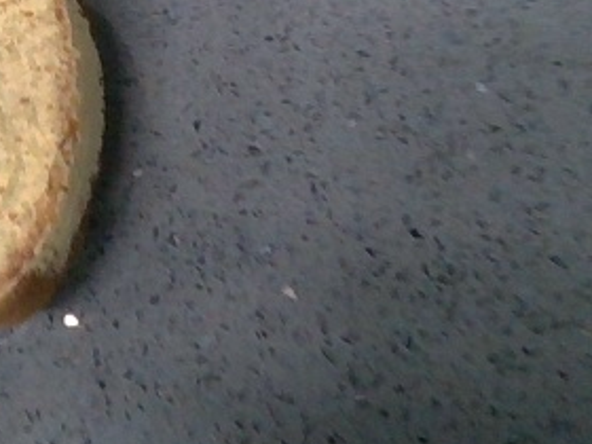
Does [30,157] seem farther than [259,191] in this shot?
No

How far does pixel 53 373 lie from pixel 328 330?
0.220ft

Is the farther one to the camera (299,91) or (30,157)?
(299,91)

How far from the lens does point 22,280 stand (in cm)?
17.7

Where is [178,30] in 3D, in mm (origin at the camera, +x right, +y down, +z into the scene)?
(-31, -50, 217)

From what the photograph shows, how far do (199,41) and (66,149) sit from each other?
53 mm

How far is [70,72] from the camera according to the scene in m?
0.184

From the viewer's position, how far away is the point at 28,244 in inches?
6.97

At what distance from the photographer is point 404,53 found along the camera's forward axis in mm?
210

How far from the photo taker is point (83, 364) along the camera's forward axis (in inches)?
7.97

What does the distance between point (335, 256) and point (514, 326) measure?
42mm

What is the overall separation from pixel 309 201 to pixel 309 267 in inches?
0.62

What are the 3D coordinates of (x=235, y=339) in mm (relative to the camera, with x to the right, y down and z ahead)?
(-15, 27, 200)

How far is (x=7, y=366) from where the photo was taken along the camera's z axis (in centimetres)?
20.4

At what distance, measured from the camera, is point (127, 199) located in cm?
20.9

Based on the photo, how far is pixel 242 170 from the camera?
208mm

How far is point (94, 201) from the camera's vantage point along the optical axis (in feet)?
0.689

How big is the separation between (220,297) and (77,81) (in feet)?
0.201

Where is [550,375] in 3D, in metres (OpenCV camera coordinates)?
(0.053, 0.032, 0.193)

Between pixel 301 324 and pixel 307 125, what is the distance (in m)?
0.048

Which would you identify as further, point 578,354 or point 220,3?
point 220,3
